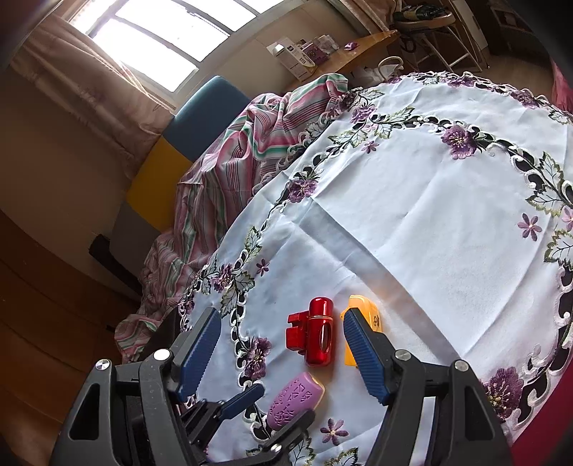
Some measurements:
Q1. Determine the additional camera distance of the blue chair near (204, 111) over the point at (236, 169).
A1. Relative to the point at (236, 169), the blue chair near (204, 111) is further back by 0.239 metres.

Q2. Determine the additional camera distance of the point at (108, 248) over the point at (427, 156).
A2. Relative to the point at (427, 156), the point at (108, 248) is further back by 0.860 metres.

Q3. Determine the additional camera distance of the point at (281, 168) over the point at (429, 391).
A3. Relative to the point at (429, 391), the point at (281, 168) is further back by 0.427 metres.

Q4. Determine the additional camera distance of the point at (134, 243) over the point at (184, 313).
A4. Relative to the point at (184, 313), the point at (134, 243) is further back by 0.507 metres.

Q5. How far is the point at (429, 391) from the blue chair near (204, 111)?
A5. Between the point at (429, 391) and the blue chair near (204, 111), the distance is 1.042 metres.

